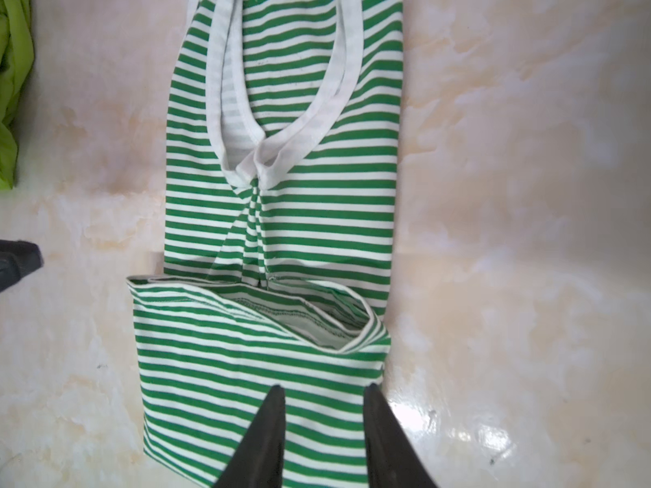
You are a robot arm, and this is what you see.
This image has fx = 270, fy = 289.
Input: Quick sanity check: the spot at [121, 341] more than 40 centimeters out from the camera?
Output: no
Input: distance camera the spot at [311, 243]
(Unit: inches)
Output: approx. 7.2 inches
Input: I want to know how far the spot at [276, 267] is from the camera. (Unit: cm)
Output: approx. 18.8 centimeters
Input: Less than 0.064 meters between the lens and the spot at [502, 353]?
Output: no
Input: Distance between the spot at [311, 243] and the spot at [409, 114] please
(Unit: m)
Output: approx. 0.098 meters
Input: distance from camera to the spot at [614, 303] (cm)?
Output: approx. 14.2 centimeters
